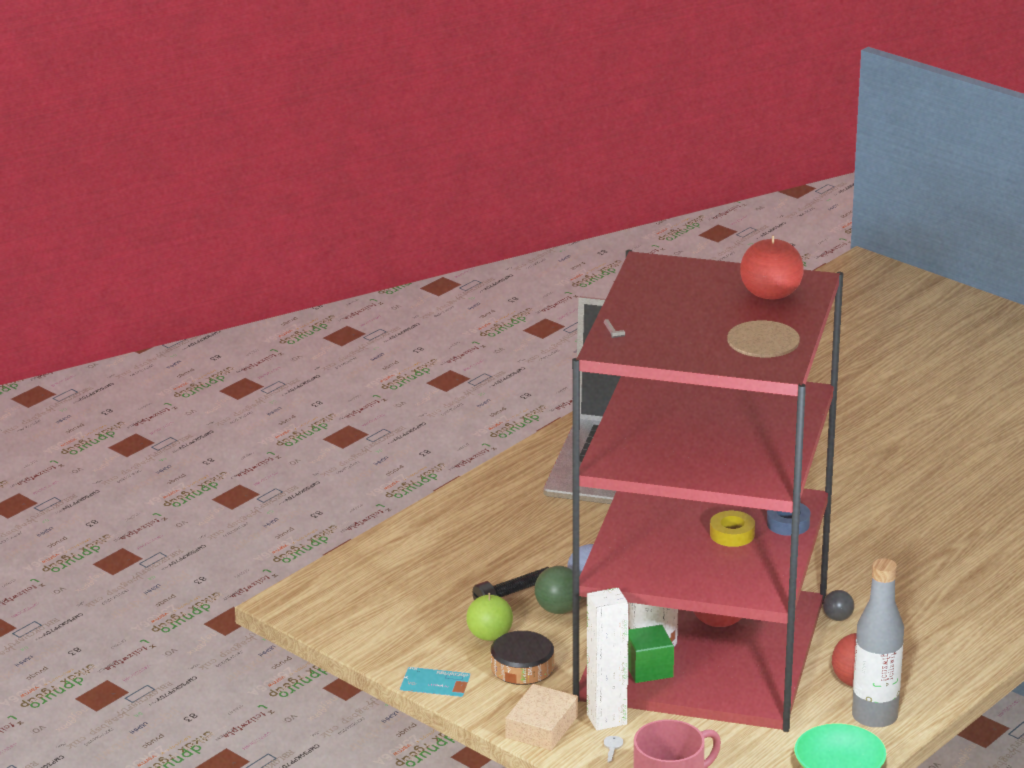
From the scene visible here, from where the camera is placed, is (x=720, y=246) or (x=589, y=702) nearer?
(x=589, y=702)

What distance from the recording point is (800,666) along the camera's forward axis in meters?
3.722

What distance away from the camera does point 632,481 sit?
3.502 metres

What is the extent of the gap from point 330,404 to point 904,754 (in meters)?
2.537

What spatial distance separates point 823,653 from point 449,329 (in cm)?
253.8

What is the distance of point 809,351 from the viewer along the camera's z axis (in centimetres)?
344.7

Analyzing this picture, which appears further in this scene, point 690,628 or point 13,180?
point 13,180

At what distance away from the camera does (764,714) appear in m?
3.629

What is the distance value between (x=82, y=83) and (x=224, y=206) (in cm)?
45.7

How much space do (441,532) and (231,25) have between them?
7.017 feet

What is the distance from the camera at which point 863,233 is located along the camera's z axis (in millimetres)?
4821

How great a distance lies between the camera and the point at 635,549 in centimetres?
367.0

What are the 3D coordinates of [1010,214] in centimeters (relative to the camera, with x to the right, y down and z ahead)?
(81.7, -27.8, 459.2)

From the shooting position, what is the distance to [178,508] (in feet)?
18.239

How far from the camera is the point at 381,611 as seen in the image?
387.4cm

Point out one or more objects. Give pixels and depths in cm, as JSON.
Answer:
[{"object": "coaster", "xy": [763, 339], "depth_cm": 346.7}, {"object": "box", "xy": [541, 717], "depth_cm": 359.9}]

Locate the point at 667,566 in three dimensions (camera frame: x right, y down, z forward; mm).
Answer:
(202, 237, 3634)

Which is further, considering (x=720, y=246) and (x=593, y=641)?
(x=720, y=246)
